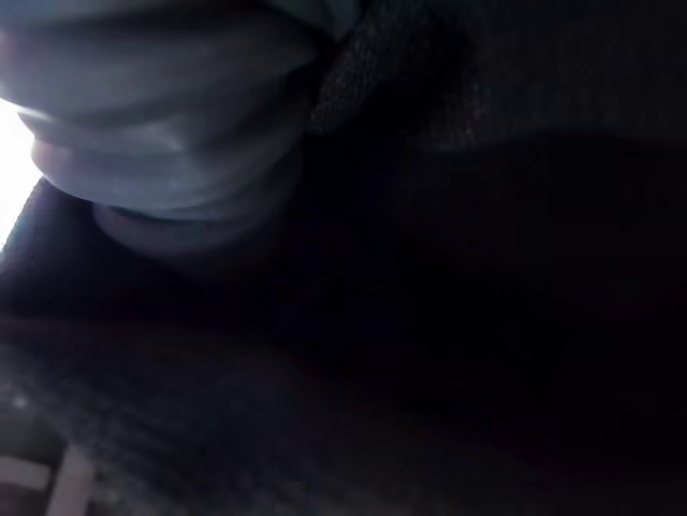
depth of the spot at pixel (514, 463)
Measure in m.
Somewhere near 0.062 meters.
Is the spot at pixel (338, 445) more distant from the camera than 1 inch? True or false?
true
